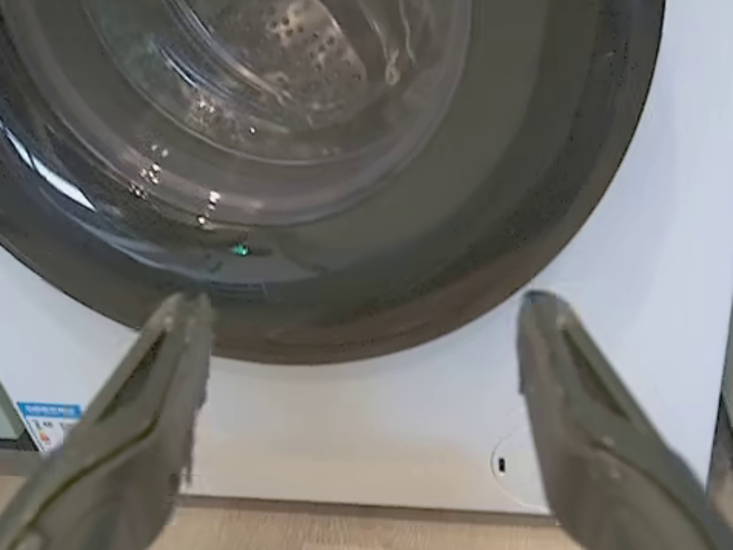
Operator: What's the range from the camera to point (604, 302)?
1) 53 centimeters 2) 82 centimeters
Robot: 1)
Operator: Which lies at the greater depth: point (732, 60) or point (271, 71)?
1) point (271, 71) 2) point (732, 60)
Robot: 1)
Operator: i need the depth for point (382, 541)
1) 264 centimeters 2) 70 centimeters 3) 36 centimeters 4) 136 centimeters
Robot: 2)
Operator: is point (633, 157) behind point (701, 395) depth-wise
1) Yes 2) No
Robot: 2)
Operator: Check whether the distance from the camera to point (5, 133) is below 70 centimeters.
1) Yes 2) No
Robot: 1)
